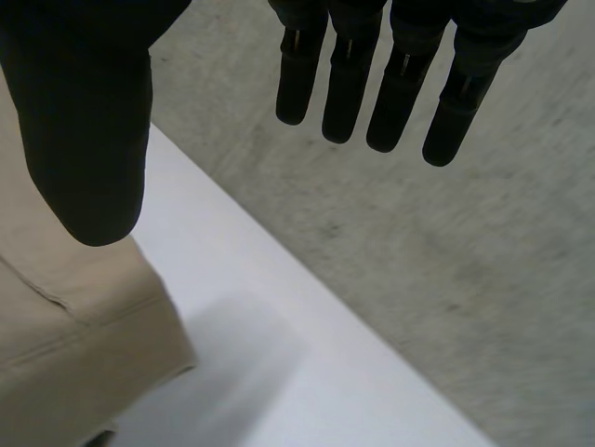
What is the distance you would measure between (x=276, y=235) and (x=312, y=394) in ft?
0.79

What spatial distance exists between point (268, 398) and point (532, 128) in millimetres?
463

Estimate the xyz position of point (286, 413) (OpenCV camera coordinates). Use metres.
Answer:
(-0.009, 0.226, 0.428)

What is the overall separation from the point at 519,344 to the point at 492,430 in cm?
13.1

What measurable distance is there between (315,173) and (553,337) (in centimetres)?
38.4

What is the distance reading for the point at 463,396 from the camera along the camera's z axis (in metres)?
0.51

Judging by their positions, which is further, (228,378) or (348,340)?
(348,340)

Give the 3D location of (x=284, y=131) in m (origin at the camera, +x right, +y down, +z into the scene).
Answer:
(-0.014, -0.137, 0.569)

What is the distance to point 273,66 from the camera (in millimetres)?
566

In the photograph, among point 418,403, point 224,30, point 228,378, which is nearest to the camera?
point 228,378

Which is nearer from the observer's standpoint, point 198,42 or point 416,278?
point 416,278

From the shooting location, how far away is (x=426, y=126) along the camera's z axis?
49.6cm

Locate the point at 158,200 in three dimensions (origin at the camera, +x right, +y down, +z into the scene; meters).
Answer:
(-0.205, -0.030, 0.552)

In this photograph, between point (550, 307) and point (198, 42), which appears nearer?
point (550, 307)

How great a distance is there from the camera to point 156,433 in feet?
1.20

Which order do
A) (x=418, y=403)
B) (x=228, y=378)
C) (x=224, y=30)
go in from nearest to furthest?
(x=228, y=378)
(x=418, y=403)
(x=224, y=30)

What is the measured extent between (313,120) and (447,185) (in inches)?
8.40

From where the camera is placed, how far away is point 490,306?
0.49m

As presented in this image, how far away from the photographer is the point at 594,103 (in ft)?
1.41

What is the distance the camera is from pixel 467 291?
0.49 meters

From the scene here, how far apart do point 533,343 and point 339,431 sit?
27.6cm

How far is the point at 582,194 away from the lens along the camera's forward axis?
17.36 inches

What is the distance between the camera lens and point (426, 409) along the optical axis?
0.50 m
